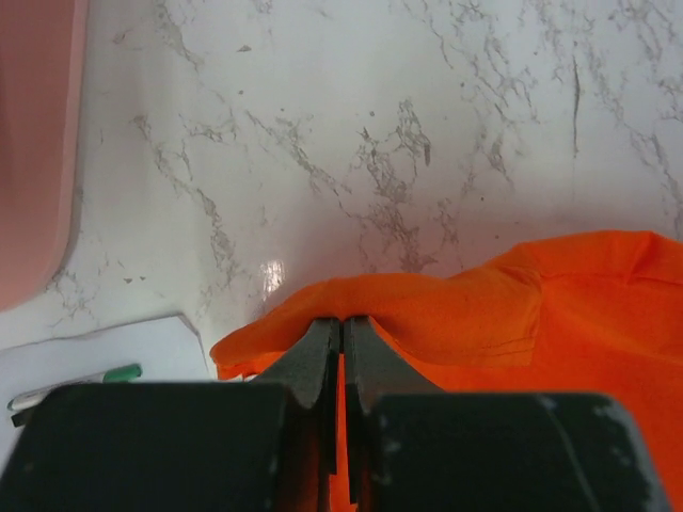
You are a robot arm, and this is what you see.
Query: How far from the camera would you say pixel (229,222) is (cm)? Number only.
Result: 37.8
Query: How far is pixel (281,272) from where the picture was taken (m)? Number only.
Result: 0.382
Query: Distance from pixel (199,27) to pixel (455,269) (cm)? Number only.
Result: 31.5
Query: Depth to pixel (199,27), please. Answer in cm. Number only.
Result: 36.6
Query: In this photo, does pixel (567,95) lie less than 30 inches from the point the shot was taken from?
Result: yes
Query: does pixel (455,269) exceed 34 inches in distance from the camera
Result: no
